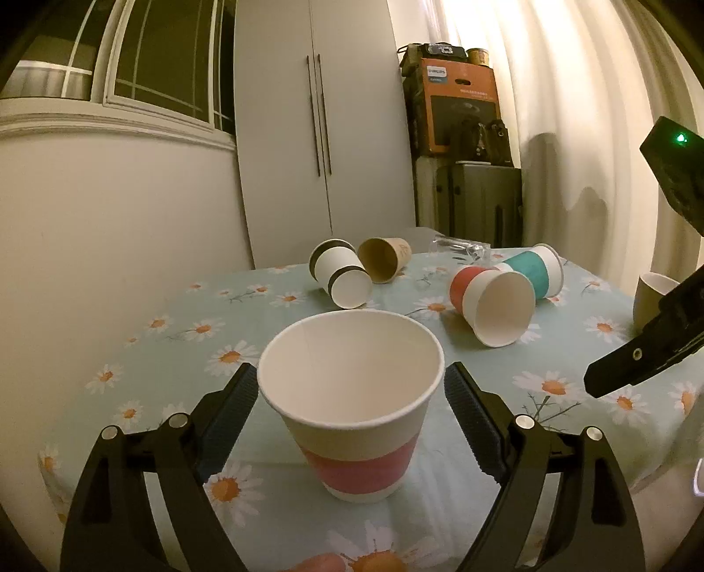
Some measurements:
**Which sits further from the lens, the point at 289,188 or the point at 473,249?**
Looking at the point at 473,249 and the point at 289,188, the one further back is the point at 289,188.

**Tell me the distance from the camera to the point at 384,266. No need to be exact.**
The depth at the point at 384,266 is 0.4 meters.

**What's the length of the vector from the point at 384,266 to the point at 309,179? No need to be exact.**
distance from the point at 384,266 to the point at 309,179 is roughly 1.2 meters

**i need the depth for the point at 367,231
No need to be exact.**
The range from the camera to the point at 367,231 is 1.6 meters.

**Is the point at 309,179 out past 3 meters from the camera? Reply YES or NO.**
NO

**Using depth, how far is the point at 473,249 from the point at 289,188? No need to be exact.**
The distance of the point at 473,249 from the point at 289,188 is about 1.3 meters.

